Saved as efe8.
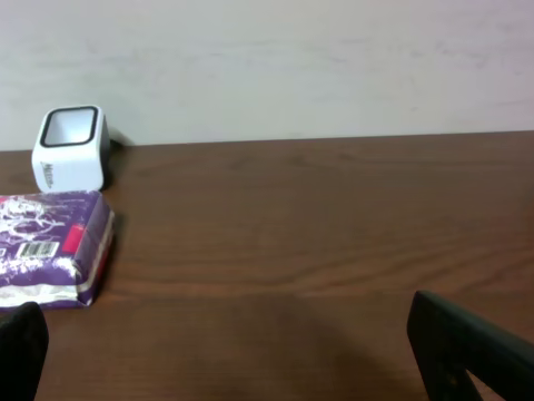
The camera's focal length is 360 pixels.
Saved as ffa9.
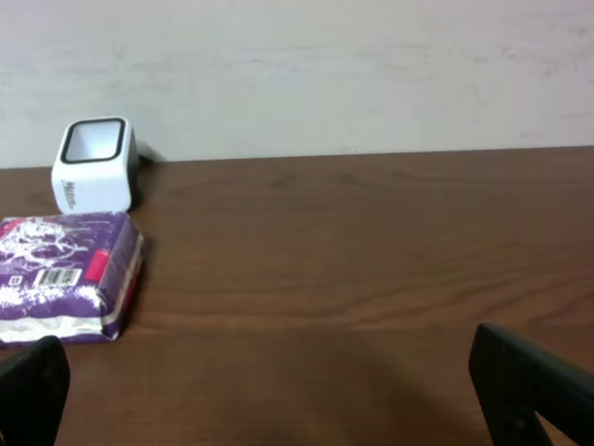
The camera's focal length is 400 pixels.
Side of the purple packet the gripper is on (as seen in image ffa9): right
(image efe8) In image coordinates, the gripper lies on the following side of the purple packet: right.
